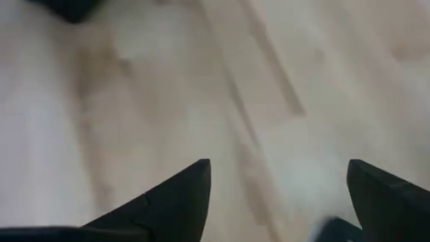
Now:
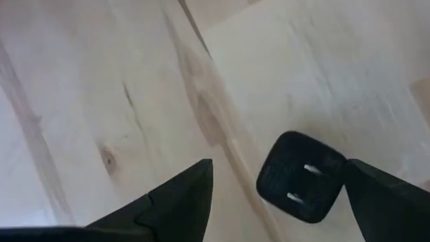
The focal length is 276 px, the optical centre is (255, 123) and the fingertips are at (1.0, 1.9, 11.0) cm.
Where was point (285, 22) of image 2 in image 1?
[319, 135]
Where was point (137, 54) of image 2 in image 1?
[202, 144]
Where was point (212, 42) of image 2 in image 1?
[263, 142]
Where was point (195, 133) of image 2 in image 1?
[245, 213]
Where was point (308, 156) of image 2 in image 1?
[347, 235]
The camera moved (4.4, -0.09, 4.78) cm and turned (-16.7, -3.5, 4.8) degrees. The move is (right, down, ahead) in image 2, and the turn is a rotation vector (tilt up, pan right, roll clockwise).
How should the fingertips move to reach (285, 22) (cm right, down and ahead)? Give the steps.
In image 1: (319, 135)
Lens distortion: small
Without the rotation = (319, 135) rotated by (16.7, 3.5, -4.8) degrees = (337, 46)
Shift in x = 337 - 285 = 52 px
Pixels from centre = 337 - 255 = 82 px
Depth = (focal length * move right - pixels from centre * move ahead) / shift = (276 * 4.4 - 82 * 4.78) / 52 = (1214.4 - 391.96) / 52 = 822.44 / 52 = 15.8 cm
Right of the camera = (x - centre x) * depth / focal length = (285 - 255) * 15.8 / 276 = 1.7 cm
Down from the camera = (y - centre y) * depth / focal length = (22 - 123) * 15.8 / 276 = -5.8 cm
From the fingertips = (right, down, depth) - fingertips = (1.7, -5.8, 15.8) - (1.0, 1.9, 11.0) = (0.7, -7.7, 4.8) cm
Between the fingers? no
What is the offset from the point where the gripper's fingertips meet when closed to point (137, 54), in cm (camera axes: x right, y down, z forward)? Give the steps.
In image 1: (202, 144)
Lens distortion: small
Without the rotation = (202, 144) rotated by (16.7, 3.5, -4.8) degrees = (217, 67)
Shift in x = 217 - 137 = 80 px
Pixels from centre = 217 - 255 = -38 px
Depth = (focal length * move right - pixels from centre * move ahead) / shift = (276 * 4.4 - (-38) * 4.78) / 80 = (1214.4 - (-181.64)) / 80 = 1396.04 / 80 = 17.5 cm
Right of the camera = (x - centre x) * depth / focal length = (137 - 255) * 17.5 / 276 = -7.5 cm
Down from the camera = (y - centre y) * depth / focal length = (54 - 123) * 17.5 / 276 = -4.4 cm
From the fingertips = (right, down, depth) - fingertips = (-7.5, -4.4, 17.5) - (1.0, 1.9, 11.0) = (-8.5, -6.3, 6.5) cm
Between the fingers? no
